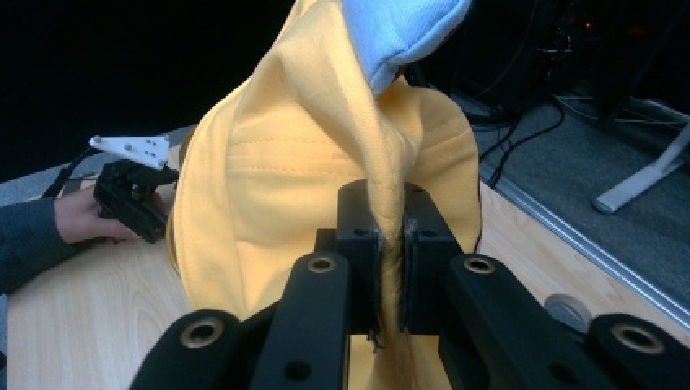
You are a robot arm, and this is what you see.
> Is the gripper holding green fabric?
No, the fabric is yellow.
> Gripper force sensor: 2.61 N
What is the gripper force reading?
2.61 N
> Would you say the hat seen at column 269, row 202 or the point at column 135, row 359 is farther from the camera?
point at column 135, row 359
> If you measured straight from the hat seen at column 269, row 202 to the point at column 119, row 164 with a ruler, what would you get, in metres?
0.346
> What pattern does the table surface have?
It has a light wood-grain pattern.
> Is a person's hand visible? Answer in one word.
Yes
